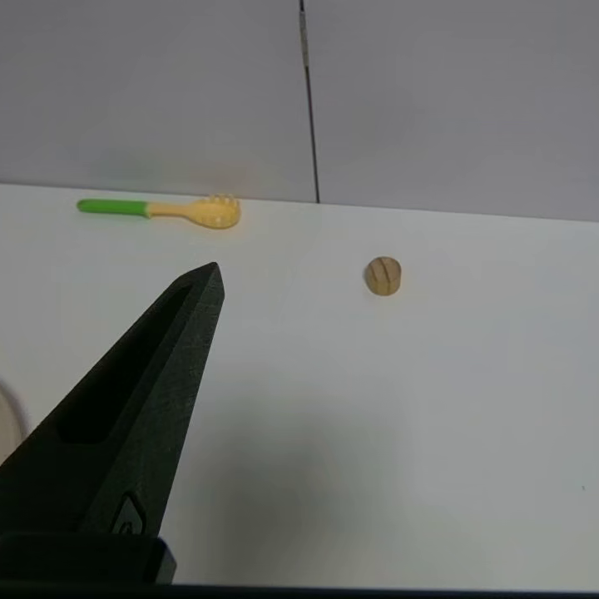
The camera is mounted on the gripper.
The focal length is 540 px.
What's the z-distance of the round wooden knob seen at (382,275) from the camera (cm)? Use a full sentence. The round wooden knob seen at (382,275) lies at roughly 51.4 cm from the camera.
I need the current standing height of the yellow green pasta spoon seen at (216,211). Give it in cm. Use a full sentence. The yellow green pasta spoon seen at (216,211) stands 1.6 cm high.
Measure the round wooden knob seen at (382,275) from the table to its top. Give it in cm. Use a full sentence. As it sits, the round wooden knob seen at (382,275) is 1.6 cm tall.
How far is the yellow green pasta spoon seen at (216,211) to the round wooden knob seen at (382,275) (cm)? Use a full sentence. Between the yellow green pasta spoon seen at (216,211) and the round wooden knob seen at (382,275), the distance is 18.6 cm.
